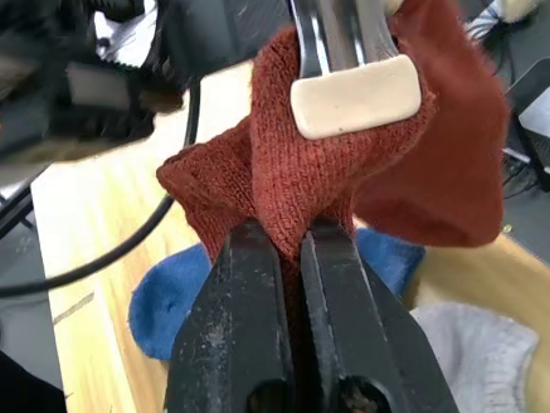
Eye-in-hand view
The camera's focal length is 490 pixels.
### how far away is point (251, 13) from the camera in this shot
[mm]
126 mm.

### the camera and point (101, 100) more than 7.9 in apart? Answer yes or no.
No.

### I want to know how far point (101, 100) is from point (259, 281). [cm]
5.6 cm.

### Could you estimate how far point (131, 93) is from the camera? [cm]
11.2 cm.

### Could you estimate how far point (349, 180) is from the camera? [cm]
9.5 cm.

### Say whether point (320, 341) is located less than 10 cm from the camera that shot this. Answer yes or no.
Yes.

